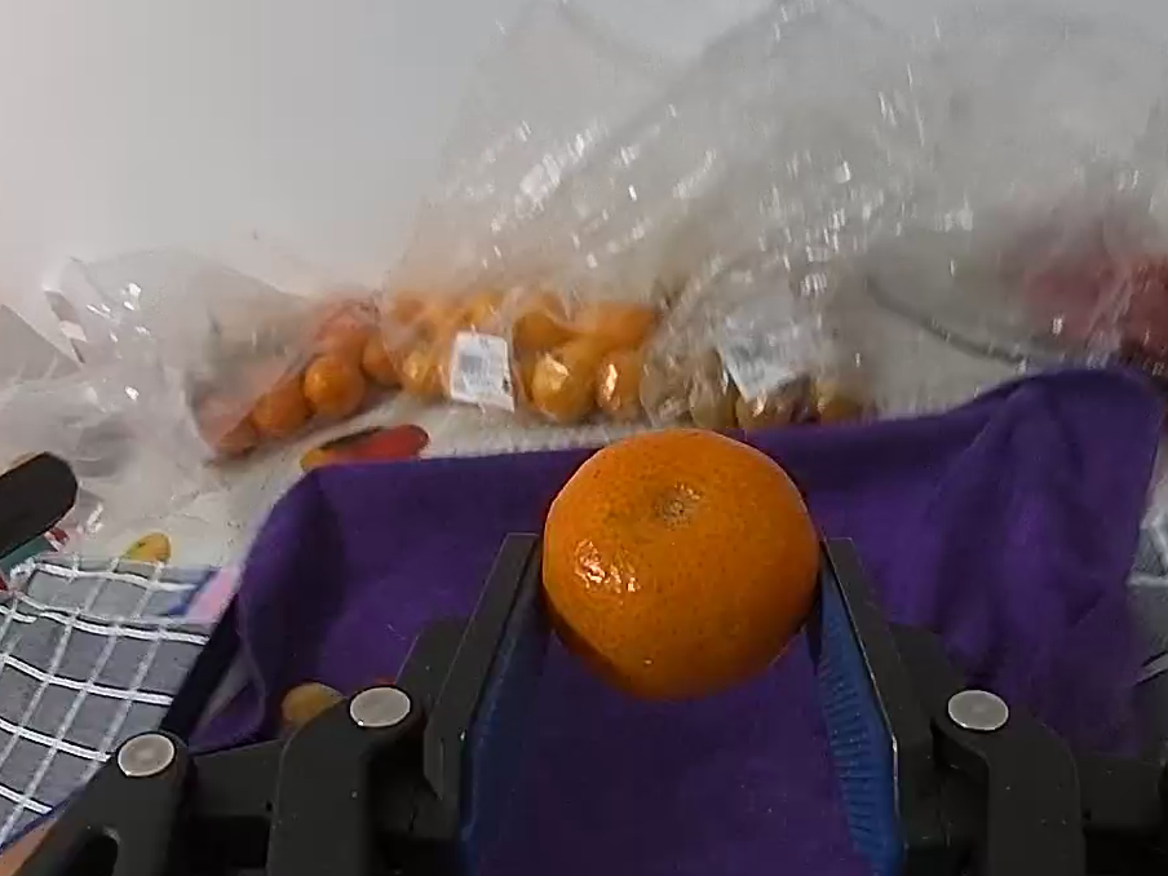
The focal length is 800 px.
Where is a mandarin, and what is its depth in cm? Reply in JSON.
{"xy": [678, 566], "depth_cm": 10.2}
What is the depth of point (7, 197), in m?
0.551
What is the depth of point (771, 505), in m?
0.111
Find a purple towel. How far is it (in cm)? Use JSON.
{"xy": [986, 508], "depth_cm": 26.6}
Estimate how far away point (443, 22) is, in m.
0.428
